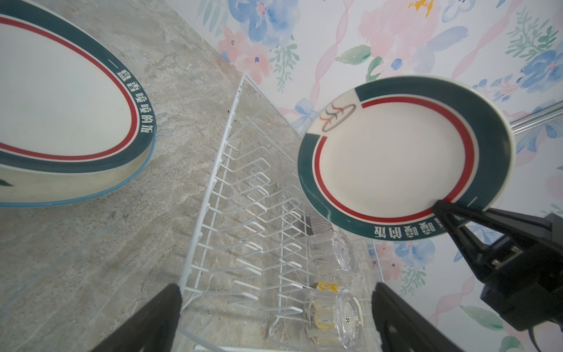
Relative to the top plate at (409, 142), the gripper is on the left.
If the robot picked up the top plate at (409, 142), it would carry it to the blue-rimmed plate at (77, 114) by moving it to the left in the frame.
